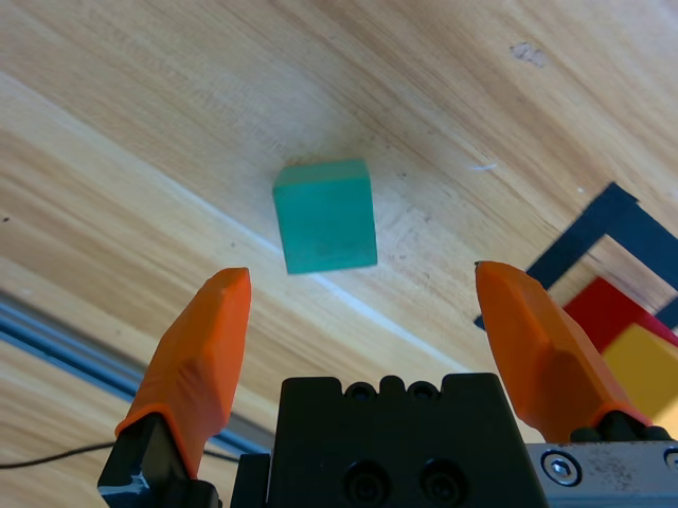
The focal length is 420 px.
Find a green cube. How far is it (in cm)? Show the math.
Pixel: (323, 200)
Edges: (278, 222), (372, 211)
Size in the image = √((372 - 278)² + (222 - 211)²) = 95 px
Actual size ≈ 3.9 cm
Depth = focal length × actual size / size in the image = 420 × 3.9 / 95 = 17.2 cm
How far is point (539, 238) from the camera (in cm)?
22.1
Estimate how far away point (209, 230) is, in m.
0.218
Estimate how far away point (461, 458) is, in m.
0.065
